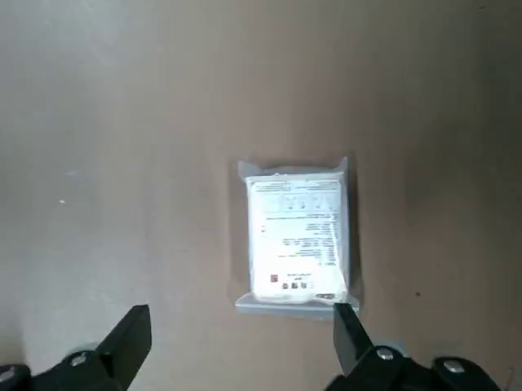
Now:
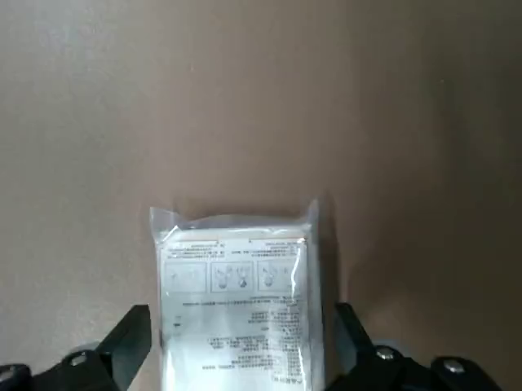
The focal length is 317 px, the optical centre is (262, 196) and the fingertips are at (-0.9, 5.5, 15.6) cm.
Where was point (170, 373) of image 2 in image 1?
[254, 263]
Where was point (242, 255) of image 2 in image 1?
[302, 189]
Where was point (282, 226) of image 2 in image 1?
[326, 172]
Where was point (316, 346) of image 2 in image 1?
[345, 245]
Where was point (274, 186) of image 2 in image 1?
[319, 147]
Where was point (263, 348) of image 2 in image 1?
[314, 245]
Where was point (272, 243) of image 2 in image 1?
[320, 182]
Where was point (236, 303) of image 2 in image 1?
[298, 218]
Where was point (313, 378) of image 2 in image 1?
[343, 264]
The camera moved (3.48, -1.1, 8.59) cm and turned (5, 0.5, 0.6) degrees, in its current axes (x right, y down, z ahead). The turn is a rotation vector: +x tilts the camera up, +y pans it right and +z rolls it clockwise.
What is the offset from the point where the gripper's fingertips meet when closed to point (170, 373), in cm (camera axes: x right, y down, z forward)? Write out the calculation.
Match in image 1: (254, 263)
Lens distortion: small
Corrected for the turn = (254, 263) rotated by (-5, -0.5, -0.6) degrees = (252, 293)
Parallax in x = 252 − 170 = 82 px
Pixels from centre = 252 − 262 = -10 px
Depth = (focal length × move right − pixels from centre × move ahead) ÷ parallax = (317 × 3.48 − (-10) × 8.59) ÷ 82 = (1103.16 − (-85.9)) ÷ 82 = 1189.06 ÷ 82 = 14.5 cm
Right of the camera = (x − centre x) × depth ÷ focal length = (170 − 262) × 14.5 ÷ 317 = -4.2 cm
Down from the camera = (y − centre y) × depth ÷ focal length = (373 − 196) × 14.5 ÷ 317 = 8.1 cm
Offset = (right, down, depth) − fingertips = (-4.2, 8.1, 14.5) − (-0.9, 5.5, 15.6) = (-3.3, 2.6, -1.1) cm
Between the fingers? no
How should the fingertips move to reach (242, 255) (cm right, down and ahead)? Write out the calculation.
Match in image 1: (302, 189)
Lens distortion: small
Corrected for the turn = (302, 189) rotated by (-5, -0.5, -0.6) degrees = (299, 216)
Parallax in x = 299 − 242 = 57 px
Pixels from centre = 299 − 262 = 37 px
Depth = (focal length × move right − pixels from centre × move ahead) ÷ parallax = (317 × 3.48 − 37 × 8.59) ÷ 57 = (1103.16 − 317.83) ÷ 57 = 785.33 ÷ 57 = 13.8 cm
Right of the camera = (x − centre x) × depth ÷ focal length = (242 − 262) × 13.8 ÷ 317 = -0.9 cm
Down from the camera = (y − centre y) × depth ÷ focal length = (255 − 196) × 13.8 ÷ 317 = 2.6 cm
Offset = (right, down, depth) − fingertips = (-0.9, 2.6, 13.8) − (-0.9, 5.5, 15.6) = (0.0, -2.9, -1.8) cm
Between the fingers? no
